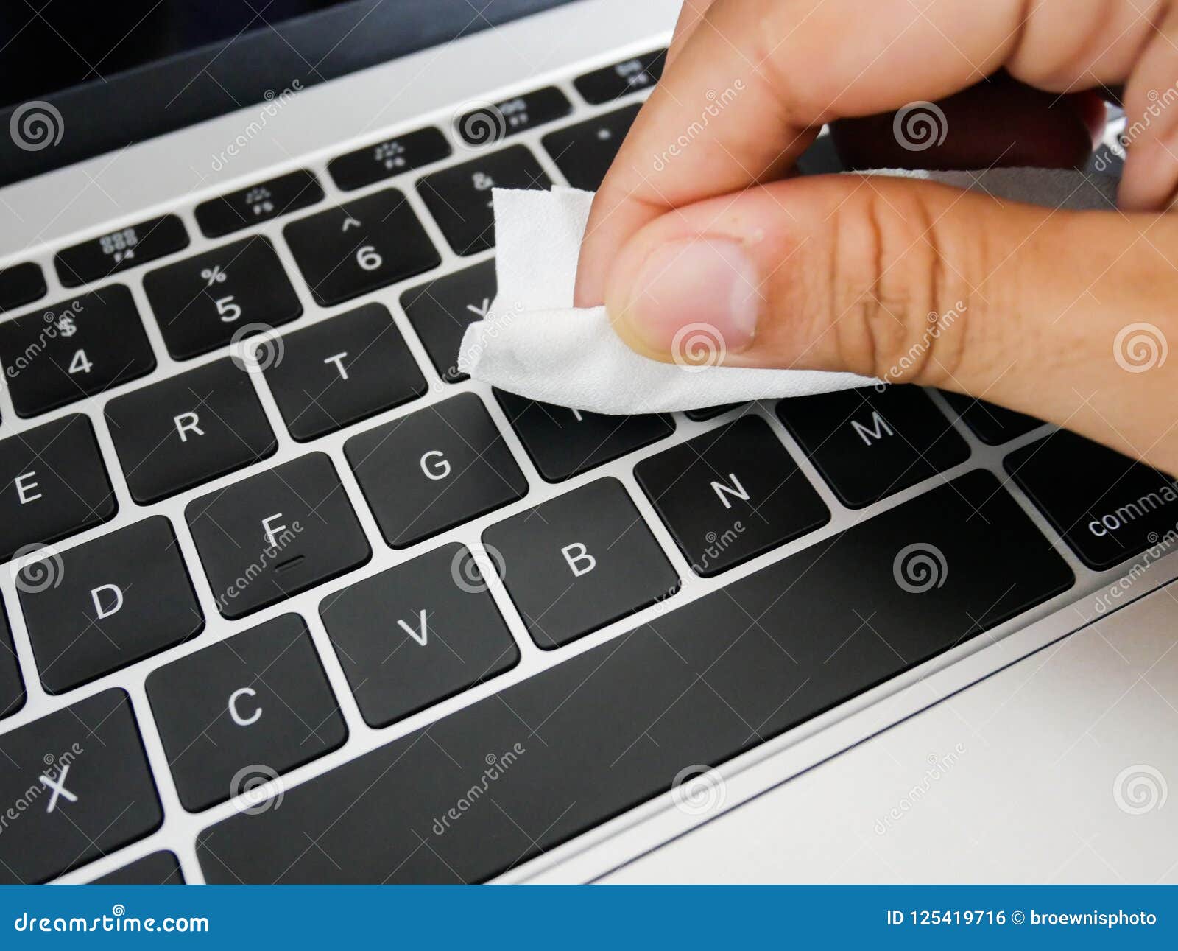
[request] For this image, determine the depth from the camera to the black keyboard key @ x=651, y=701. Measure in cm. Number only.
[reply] 12.6
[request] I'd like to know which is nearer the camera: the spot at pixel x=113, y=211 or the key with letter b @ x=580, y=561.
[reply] key with letter b @ x=580, y=561
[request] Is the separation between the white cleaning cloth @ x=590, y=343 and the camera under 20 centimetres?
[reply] Yep
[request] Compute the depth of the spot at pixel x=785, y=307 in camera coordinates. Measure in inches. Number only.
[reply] 5.0
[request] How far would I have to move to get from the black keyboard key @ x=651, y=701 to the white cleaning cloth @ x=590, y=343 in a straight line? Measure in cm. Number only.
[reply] 3.7
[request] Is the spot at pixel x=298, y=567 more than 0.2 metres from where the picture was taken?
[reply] Nope
